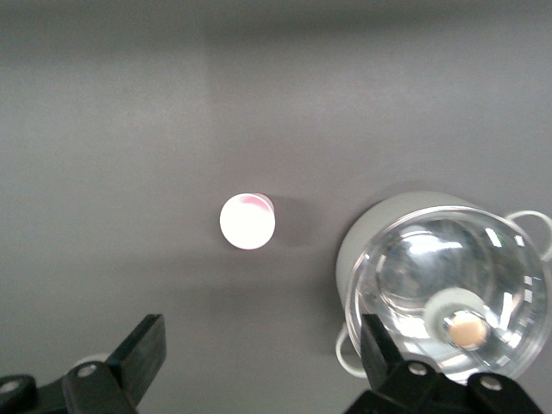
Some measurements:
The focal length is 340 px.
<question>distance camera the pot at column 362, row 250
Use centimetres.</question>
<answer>40.8 cm</answer>
